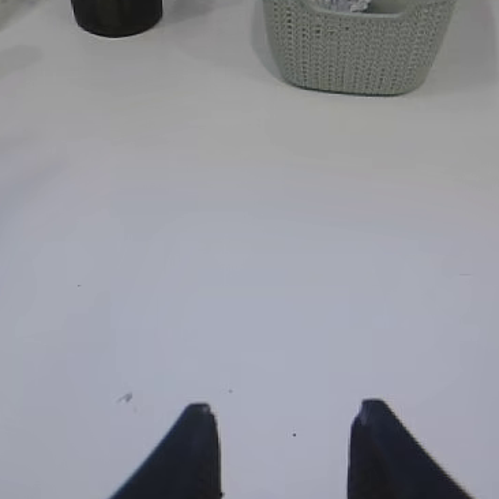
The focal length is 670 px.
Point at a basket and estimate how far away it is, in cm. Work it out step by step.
Location: (359, 41)
Edges: (267, 38), (443, 38)
Apparent size = 443 - 267 = 176 px
Actual size ≈ 13.4 cm
Depth = focal length * actual size / apparent size = 670 * 13.4 / 176 = 51.0 cm
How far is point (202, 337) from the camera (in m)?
0.394
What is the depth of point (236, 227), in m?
0.451
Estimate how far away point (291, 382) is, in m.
0.376
